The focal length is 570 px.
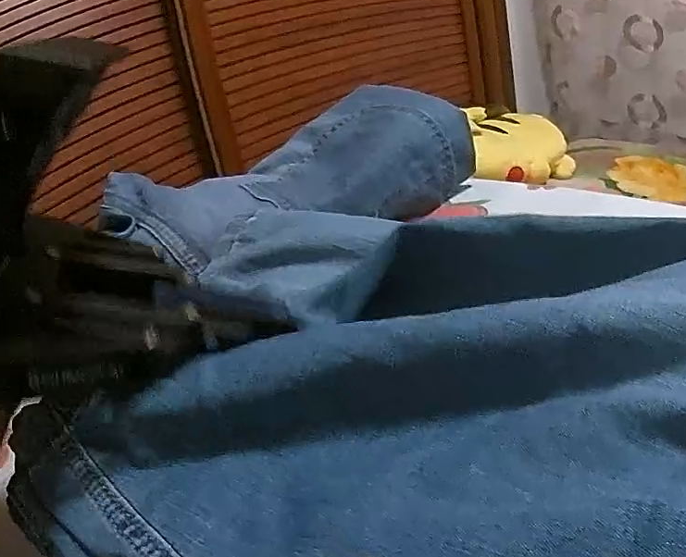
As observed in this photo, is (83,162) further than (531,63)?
No

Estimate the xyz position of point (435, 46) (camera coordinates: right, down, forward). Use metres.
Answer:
(0.170, -0.523, 1.210)

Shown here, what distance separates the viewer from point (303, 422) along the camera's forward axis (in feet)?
0.590

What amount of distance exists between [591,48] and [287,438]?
221.3 centimetres

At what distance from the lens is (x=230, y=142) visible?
92.7cm

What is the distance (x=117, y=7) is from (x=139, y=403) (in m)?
0.796

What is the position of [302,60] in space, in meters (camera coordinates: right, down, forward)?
(-0.091, -0.393, 0.991)

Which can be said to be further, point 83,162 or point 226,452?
point 83,162

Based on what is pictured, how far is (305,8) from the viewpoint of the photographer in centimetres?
96.9

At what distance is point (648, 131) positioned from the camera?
192.9cm

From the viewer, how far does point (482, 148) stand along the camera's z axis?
109.9 centimetres

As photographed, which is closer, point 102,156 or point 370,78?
point 102,156

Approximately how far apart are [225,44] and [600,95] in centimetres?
164.8

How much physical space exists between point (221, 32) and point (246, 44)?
0.171 ft

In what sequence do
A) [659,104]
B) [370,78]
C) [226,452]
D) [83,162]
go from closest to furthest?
[226,452] < [83,162] < [370,78] < [659,104]

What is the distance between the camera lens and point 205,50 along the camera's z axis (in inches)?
33.83

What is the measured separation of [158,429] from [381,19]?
3.533 ft

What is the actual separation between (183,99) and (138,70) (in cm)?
9.6

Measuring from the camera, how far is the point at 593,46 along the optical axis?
76.84 inches

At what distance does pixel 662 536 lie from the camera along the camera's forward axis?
10.7cm

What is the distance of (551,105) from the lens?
7.277ft

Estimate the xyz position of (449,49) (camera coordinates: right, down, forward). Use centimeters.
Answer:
(20.6, -53.2, 124.1)

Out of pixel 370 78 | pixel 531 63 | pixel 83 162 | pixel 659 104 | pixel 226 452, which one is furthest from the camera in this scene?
pixel 531 63
